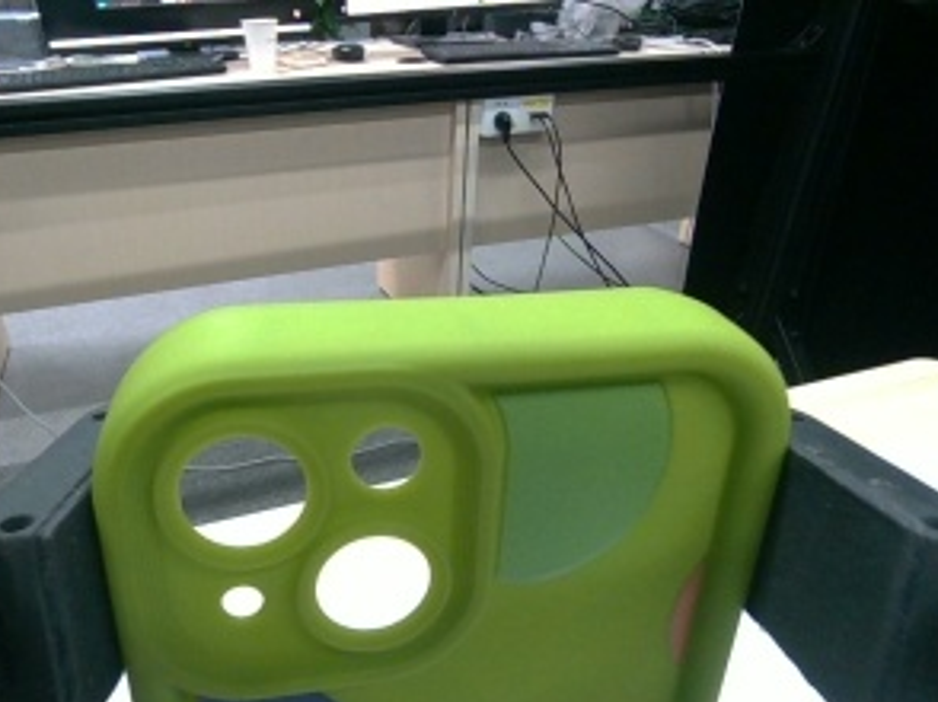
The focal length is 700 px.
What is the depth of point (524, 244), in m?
2.373
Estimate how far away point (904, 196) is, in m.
1.138
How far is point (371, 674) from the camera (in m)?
0.086
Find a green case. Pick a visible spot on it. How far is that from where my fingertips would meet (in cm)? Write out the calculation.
Where the fingertips would meet: at (437, 430), depth ≈ 11.4 cm
Green case: at (588, 406), depth ≈ 7.7 cm
Forward = object depth - fingertip depth = 7.7 - 11.4 = -3.7 cm
Right of the fingertips ≈ 1.4 cm
Down from the fingertips ≈ -0.5 cm
Distance = √(forward² + right² + down²) = √((-3.7)² + 1.4² + (-0.5)²) = 4.0 cm
